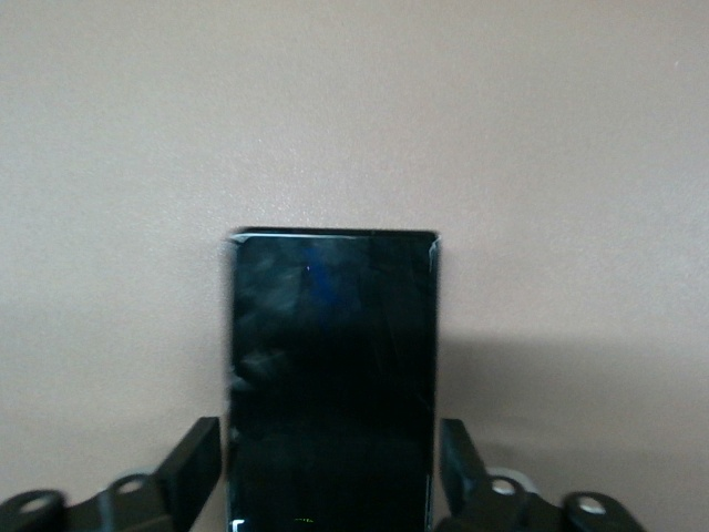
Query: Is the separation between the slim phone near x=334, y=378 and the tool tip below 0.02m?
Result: No
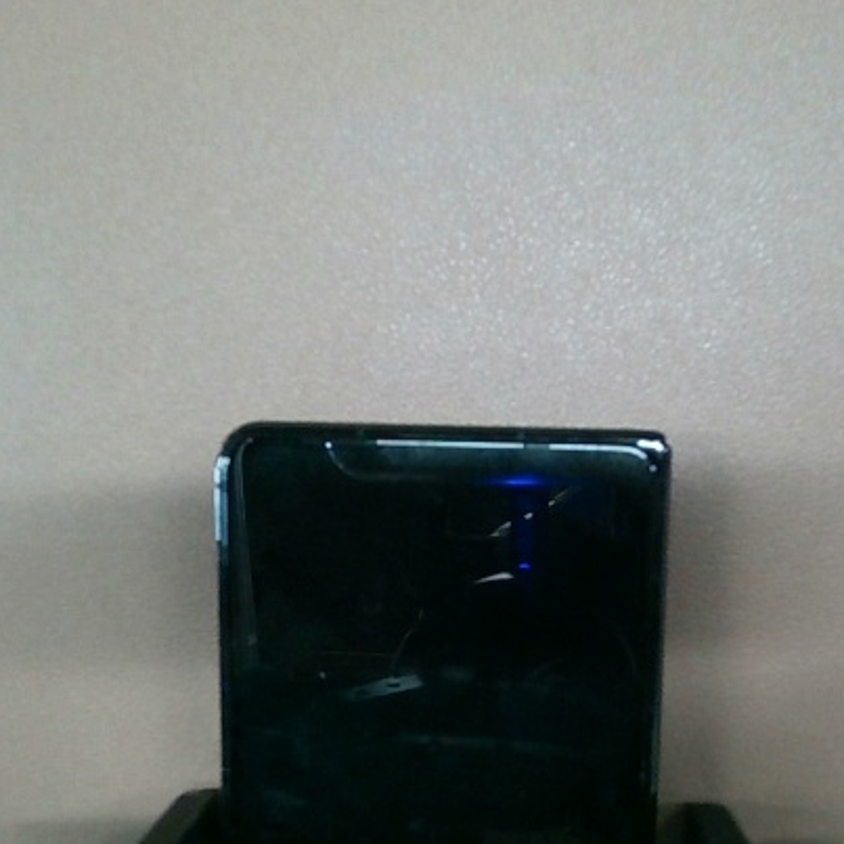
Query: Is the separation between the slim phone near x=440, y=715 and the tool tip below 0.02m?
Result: No
